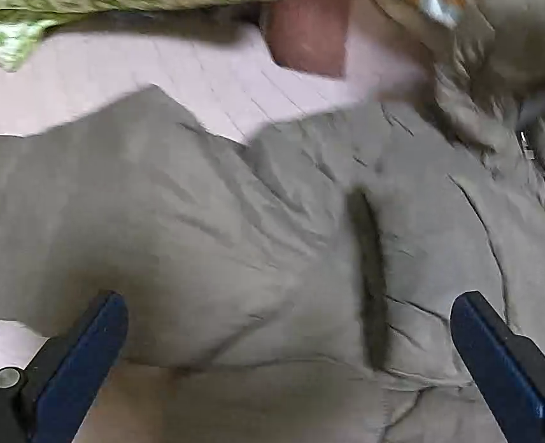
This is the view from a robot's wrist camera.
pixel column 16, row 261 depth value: 0.211 m.
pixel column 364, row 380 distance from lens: 0.183 m.
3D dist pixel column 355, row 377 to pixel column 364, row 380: 0.005 m.
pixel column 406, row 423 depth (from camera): 0.169 m.
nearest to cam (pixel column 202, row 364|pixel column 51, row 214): Pixel column 202, row 364.
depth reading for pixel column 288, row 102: 0.376 m.
